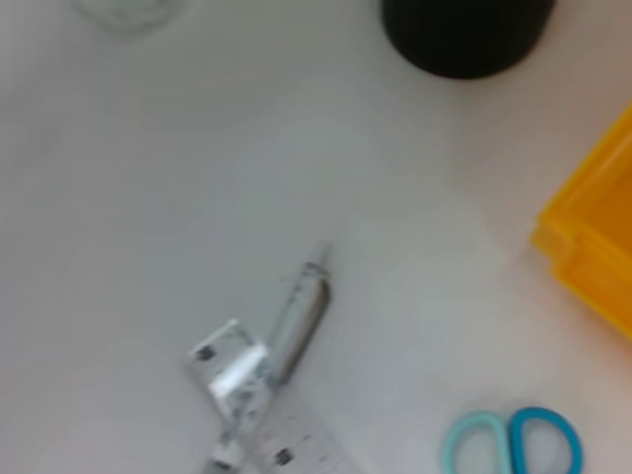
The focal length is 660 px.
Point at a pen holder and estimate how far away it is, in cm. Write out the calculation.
Pixel: (465, 27)
Edge pixels: (389, 39), (538, 39)
Apparent span = 538 - 389 = 149 px
Physical span ≈ 6.7 cm
Distance = focal length · physical span / apparent span = 660 · 6.7 / 149 = 29.7 cm
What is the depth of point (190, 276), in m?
0.275
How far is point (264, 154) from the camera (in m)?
0.292
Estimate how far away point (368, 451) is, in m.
0.255
